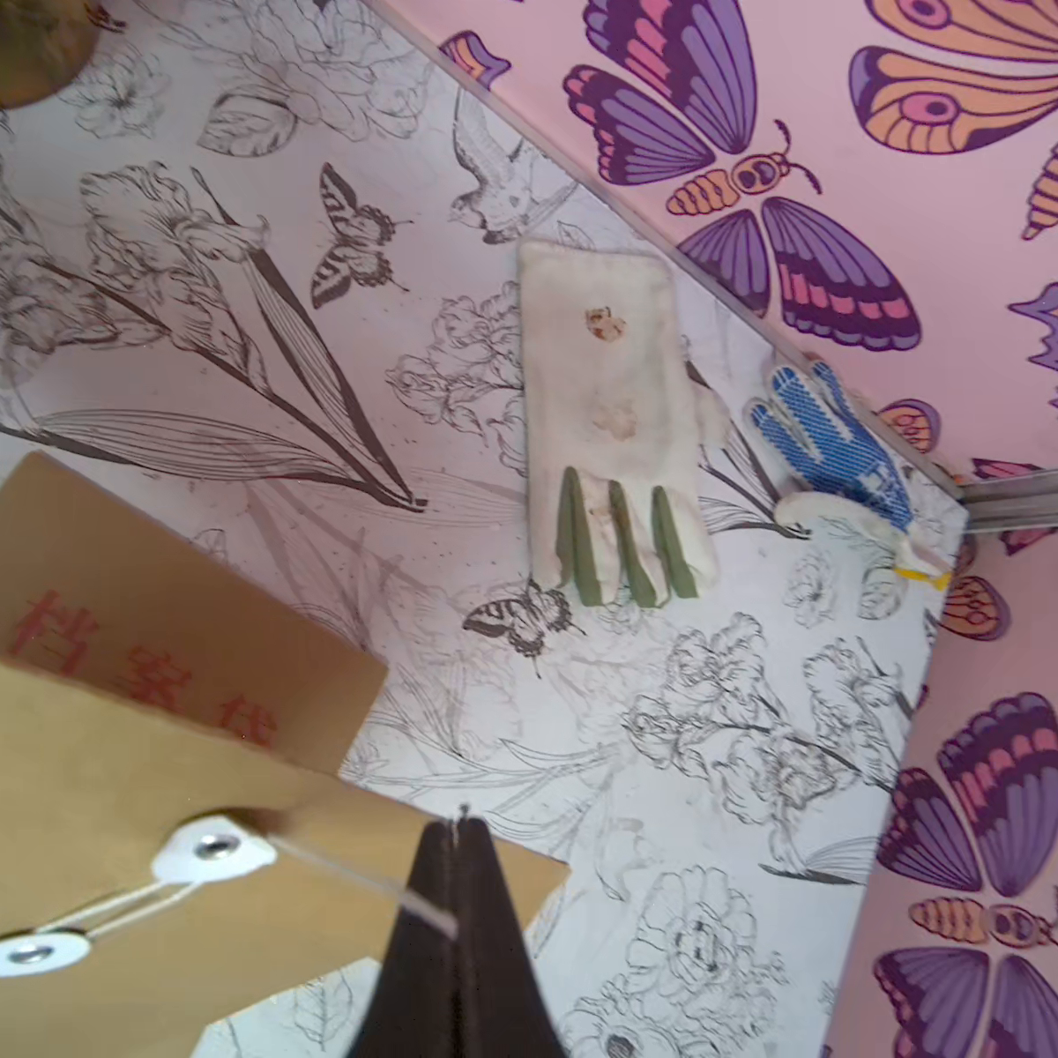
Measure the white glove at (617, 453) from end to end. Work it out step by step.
Actual span: about 23.3 cm
Edge pixels: (605, 253), (625, 578)
Span in pixels = sqrt((625 - 605)^2 + (578 - 253)^2) = 326 px
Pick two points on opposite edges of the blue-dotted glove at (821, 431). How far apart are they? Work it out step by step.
Actual span: about 16.8 cm
Edge pixels: (772, 374), (905, 529)
Span in pixels = sqrt((905 - 772)^2 + (529 - 374)^2) = 204 px
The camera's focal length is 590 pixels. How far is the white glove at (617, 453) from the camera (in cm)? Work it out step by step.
Depth = focal length * actual span / span in pixels = 590 * 23.3 / 326 = 42.2 cm
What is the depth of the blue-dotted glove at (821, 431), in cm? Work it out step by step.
Depth = focal length * actual span / span in pixels = 590 * 16.8 / 204 = 48.6 cm
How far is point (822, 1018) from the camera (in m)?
0.46
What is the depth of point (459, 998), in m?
0.07
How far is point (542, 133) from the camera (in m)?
0.47
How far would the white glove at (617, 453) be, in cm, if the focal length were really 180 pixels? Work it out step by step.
Depth = focal length * actual span / span in pixels = 180 * 23.3 / 326 = 12.9 cm
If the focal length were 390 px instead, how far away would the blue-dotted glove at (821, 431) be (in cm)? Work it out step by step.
Depth = focal length * actual span / span in pixels = 390 * 16.8 / 204 = 32.1 cm
